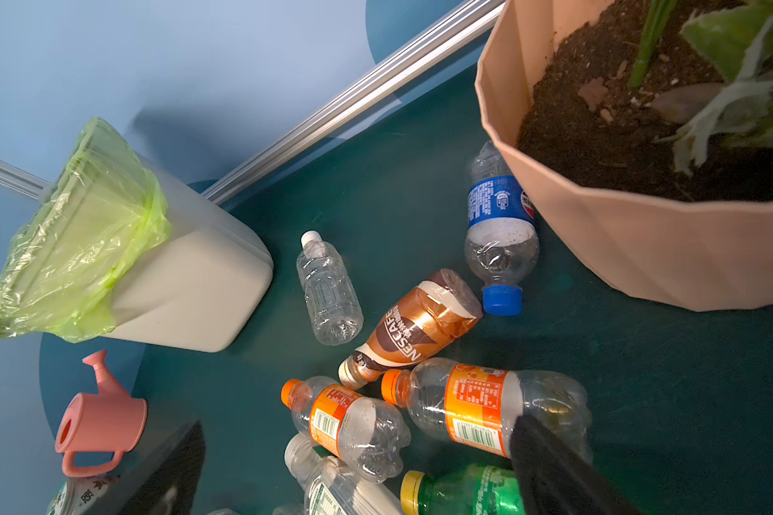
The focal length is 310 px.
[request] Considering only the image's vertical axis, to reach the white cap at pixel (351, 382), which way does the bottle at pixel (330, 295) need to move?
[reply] Down
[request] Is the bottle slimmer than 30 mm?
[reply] No
